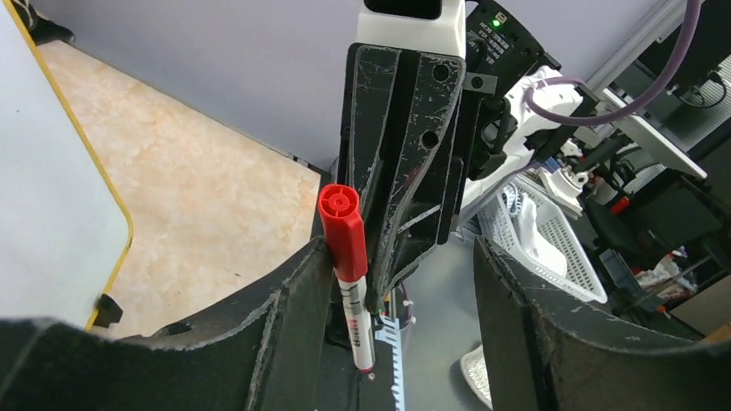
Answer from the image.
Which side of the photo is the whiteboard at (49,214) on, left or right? left
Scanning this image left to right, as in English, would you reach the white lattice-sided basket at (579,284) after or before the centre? after
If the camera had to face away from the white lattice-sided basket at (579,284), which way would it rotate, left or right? left
